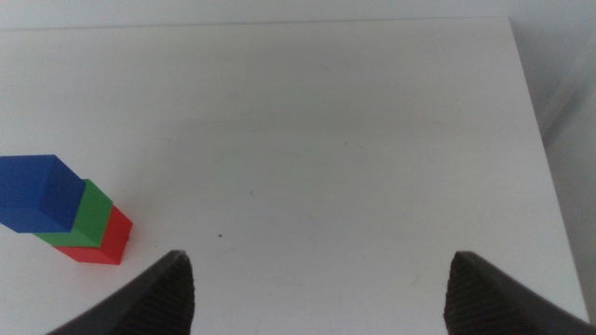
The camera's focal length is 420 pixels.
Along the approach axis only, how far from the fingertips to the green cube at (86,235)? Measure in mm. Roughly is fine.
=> Roughly 252 mm.
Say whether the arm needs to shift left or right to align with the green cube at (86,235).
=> Going by the photo, left.
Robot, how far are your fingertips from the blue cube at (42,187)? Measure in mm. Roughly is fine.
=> The fingertips are 316 mm from the blue cube at (42,187).
